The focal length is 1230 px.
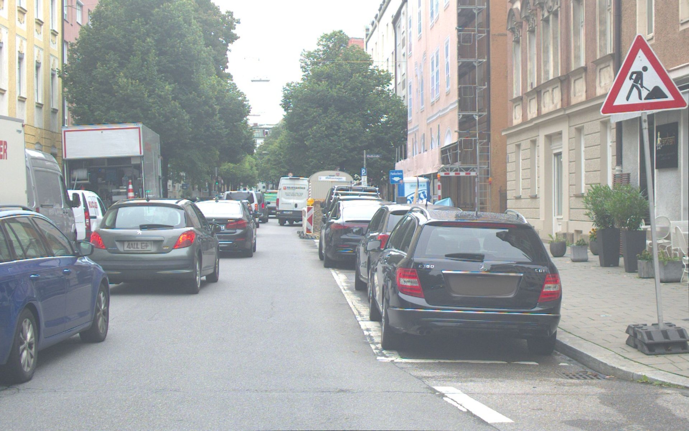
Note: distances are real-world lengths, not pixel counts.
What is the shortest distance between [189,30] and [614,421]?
50759 mm

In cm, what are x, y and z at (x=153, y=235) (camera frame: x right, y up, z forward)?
(-280, -36, 1829)

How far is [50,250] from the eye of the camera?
11115 millimetres

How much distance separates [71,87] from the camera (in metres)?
61.9

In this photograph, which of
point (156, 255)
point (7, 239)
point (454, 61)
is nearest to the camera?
point (7, 239)

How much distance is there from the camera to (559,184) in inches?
1464

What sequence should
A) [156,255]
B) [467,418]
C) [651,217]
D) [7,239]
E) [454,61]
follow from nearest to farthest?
[467,418] < [7,239] < [156,255] < [651,217] < [454,61]

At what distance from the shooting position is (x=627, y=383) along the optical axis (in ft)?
36.1

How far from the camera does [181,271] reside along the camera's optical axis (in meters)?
18.3

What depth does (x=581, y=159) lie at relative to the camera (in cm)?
3393

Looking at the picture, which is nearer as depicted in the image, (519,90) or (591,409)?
(591,409)

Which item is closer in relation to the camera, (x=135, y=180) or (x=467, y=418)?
(x=467, y=418)

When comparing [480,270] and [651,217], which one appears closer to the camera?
[480,270]

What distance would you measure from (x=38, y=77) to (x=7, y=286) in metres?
46.4

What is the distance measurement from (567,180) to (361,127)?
35.2 metres

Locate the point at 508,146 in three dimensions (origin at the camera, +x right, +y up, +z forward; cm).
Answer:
(638, 247, 4709)

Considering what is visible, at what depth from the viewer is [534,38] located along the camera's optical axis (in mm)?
40848

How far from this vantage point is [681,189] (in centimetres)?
2518

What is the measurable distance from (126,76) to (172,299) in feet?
131

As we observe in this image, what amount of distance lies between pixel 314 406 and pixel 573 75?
1038 inches

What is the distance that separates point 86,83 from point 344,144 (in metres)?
17.7

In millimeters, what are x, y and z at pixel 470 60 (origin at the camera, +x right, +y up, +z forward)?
(4873, 5685, 46753)

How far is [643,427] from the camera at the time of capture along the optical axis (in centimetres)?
855
